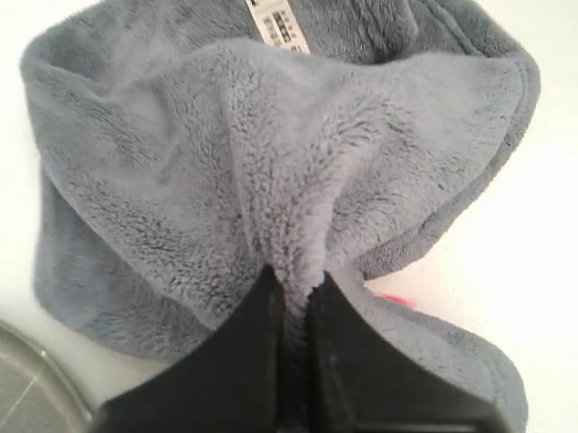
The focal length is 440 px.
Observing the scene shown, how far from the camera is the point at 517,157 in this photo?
10.00 inches

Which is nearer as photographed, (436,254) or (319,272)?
(319,272)

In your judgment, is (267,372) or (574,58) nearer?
(267,372)

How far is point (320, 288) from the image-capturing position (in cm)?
10.2

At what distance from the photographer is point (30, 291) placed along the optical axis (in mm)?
286

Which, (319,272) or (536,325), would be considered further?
(536,325)

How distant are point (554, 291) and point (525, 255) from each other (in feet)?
0.076

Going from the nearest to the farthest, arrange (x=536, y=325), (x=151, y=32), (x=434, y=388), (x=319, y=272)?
(x=434, y=388)
(x=319, y=272)
(x=536, y=325)
(x=151, y=32)

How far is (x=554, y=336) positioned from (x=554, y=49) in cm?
16.2

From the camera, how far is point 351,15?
24.9 cm

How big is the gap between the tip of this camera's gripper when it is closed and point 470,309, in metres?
0.159

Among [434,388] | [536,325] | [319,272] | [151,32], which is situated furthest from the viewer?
[151,32]

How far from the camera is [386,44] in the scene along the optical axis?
0.813 ft

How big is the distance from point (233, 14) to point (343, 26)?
0.065 meters

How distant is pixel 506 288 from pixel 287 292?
18.4cm

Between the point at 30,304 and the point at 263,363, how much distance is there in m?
0.270

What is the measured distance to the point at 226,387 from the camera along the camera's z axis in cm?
6.1

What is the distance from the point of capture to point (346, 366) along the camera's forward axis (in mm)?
69

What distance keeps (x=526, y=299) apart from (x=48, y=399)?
0.277 metres

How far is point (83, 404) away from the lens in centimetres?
25.8

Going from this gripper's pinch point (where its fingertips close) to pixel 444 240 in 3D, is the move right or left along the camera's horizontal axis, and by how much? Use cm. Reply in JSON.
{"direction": "right", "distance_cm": 8.6}

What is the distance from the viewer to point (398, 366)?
70mm

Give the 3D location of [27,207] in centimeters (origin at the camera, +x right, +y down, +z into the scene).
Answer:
(-17.3, 0.7, 29.9)

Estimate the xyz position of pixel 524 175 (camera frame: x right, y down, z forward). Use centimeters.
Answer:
(13.2, -1.3, 25.1)

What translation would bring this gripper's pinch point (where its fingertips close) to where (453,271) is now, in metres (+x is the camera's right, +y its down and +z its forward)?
(0.090, 0.007, 0.128)

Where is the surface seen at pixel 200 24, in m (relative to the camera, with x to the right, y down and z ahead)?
(-0.052, -0.103, 0.266)

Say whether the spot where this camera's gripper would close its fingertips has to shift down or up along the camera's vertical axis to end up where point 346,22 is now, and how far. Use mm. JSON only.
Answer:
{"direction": "up", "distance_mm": 132}
